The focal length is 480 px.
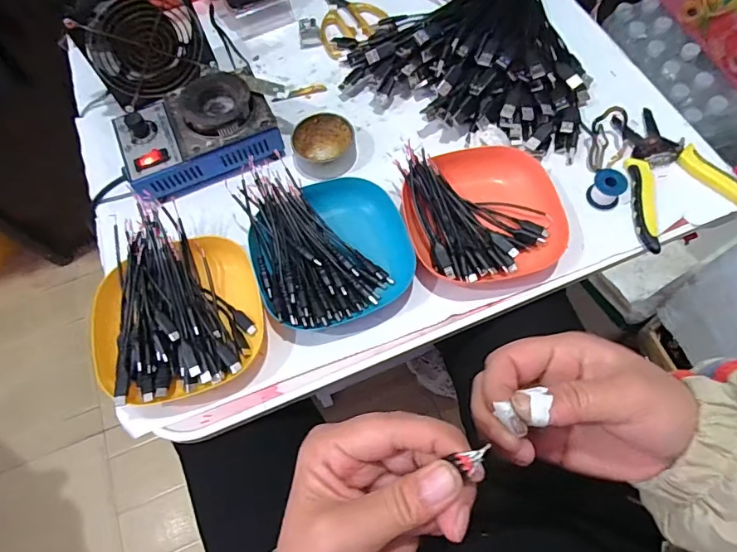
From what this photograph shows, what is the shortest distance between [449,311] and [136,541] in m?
0.781

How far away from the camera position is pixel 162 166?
0.458 meters

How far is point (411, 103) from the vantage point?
1.720 ft

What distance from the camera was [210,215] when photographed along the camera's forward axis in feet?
1.562

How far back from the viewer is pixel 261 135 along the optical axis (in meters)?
0.471

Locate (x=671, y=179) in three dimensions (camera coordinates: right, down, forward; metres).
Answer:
(0.303, -0.097, 0.466)

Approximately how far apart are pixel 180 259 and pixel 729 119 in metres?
0.966

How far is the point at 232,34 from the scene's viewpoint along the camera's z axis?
1.952 feet

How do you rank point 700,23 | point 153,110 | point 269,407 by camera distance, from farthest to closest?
point 700,23, point 153,110, point 269,407

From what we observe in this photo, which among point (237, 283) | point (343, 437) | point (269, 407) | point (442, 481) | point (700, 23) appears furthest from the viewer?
point (700, 23)

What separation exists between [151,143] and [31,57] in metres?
0.375

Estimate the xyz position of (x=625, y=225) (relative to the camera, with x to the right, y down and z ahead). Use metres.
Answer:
(0.242, -0.048, 0.440)

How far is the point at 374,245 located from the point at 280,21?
349 millimetres

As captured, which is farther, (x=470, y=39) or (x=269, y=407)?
(x=470, y=39)

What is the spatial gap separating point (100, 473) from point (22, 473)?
148mm

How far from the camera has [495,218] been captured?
17.28 inches

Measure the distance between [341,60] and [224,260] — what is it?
27.8cm

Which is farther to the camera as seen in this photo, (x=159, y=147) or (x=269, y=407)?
(x=159, y=147)

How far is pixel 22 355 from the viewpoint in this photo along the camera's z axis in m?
1.127

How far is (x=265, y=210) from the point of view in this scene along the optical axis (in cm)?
43.5

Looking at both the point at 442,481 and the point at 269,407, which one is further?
the point at 269,407

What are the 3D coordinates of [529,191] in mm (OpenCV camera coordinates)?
(152, -80, 441)

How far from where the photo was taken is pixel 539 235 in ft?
1.416
